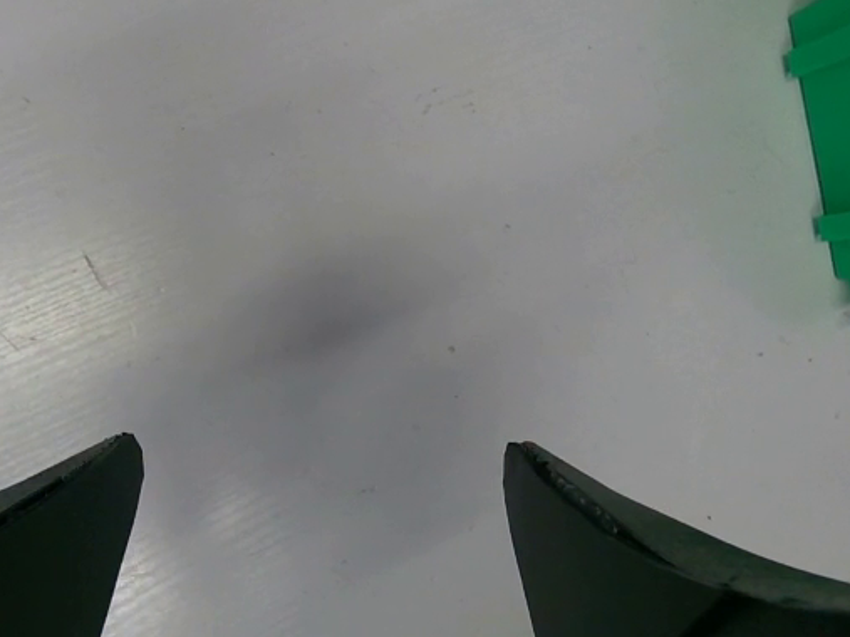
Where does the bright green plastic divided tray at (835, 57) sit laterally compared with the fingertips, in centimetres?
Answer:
Right: 24.5 cm.
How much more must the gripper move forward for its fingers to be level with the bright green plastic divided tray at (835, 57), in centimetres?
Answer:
24.8 cm.
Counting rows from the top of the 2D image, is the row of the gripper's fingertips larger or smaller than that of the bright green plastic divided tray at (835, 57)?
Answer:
Larger.
